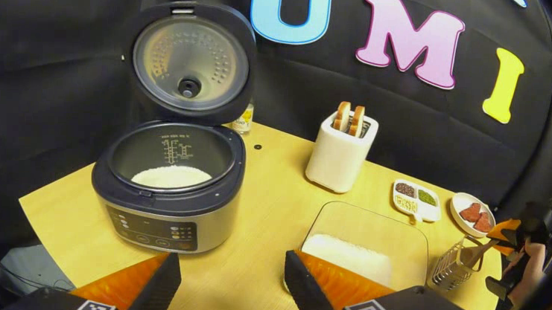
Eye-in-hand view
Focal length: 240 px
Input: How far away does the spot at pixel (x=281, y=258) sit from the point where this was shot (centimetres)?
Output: 37.9 centimetres
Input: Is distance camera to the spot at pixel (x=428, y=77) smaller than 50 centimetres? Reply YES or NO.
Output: NO
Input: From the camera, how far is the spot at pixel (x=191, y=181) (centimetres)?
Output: 43.0 centimetres
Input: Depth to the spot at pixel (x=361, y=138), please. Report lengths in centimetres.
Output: 51.1 centimetres
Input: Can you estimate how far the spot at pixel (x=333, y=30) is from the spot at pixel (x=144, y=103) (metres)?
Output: 0.636 metres
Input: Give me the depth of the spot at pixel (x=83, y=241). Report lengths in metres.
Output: 0.292 metres
